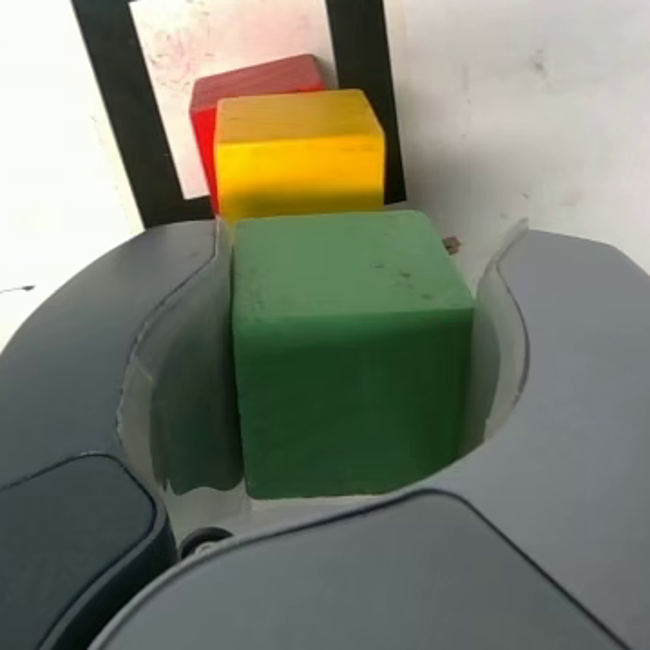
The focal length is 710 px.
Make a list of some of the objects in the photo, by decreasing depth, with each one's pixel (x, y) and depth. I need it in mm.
red cube: [301, 73]; 216 mm
yellow cube: [301, 152]; 170 mm

